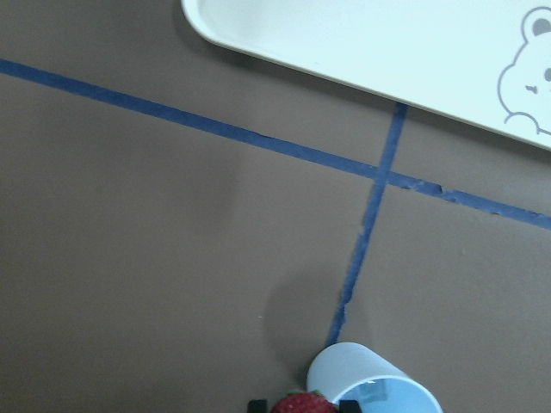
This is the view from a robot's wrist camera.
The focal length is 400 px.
the spot at pixel (133, 147) depth estimate: 28.8cm
camera-to-spot at pixel (91, 226) distance: 28.7cm
depth at the spot at pixel (323, 344): 30.4cm
distance camera to the spot at pixel (69, 318): 28.7cm
d(the spot at pixel (133, 147), the spot at pixel (459, 239)): 25.6cm
